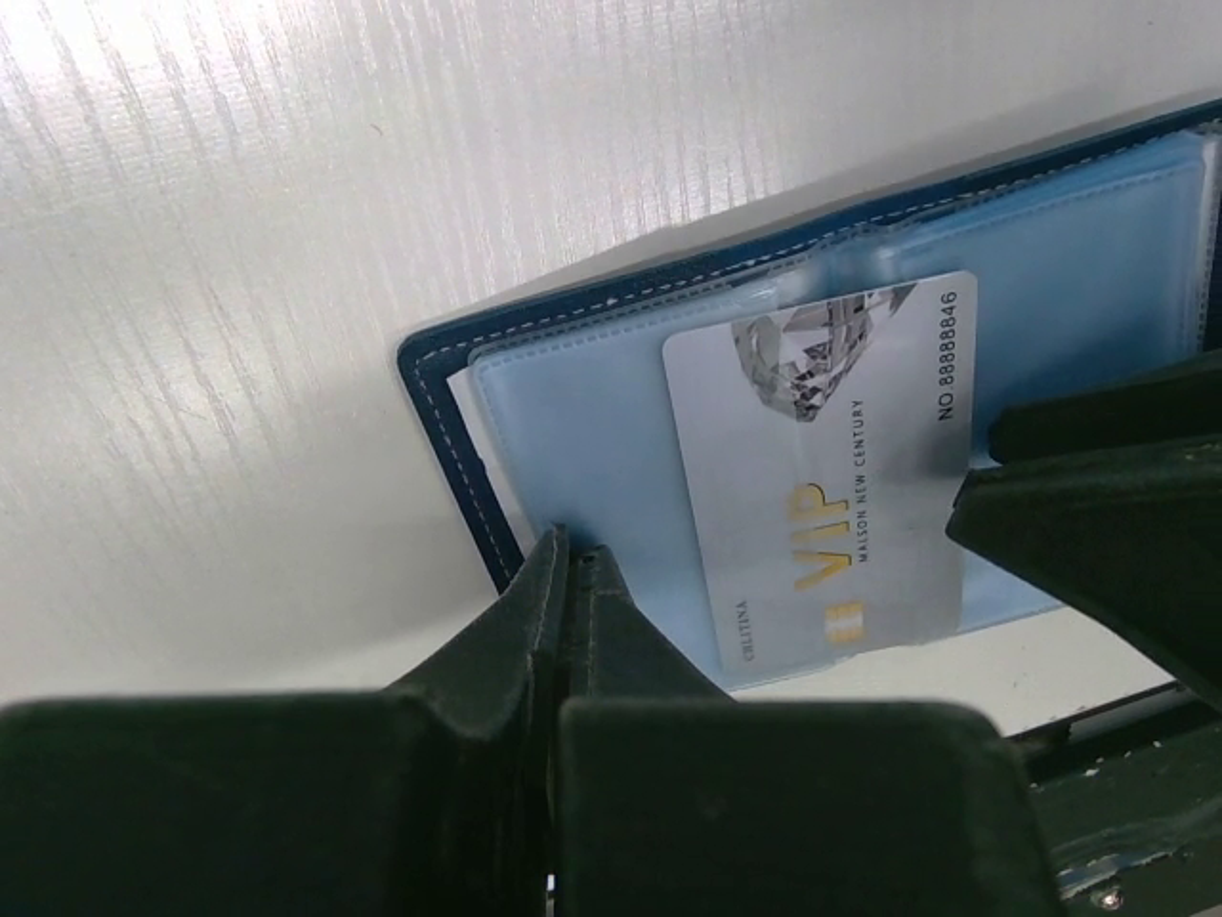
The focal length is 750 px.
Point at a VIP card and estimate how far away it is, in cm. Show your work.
Position in the image: (821, 488)
Edges: (692, 509), (964, 456)
Apparent size = √((964 − 692)² + (509 − 456)²) = 277 px
Actual size ≈ 5.4 cm
Depth = focal length × actual size / apparent size = 750 × 5.4 / 277 = 14.6 cm
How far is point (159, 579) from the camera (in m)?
0.138
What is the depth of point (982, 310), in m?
0.132
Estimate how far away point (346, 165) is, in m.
0.114
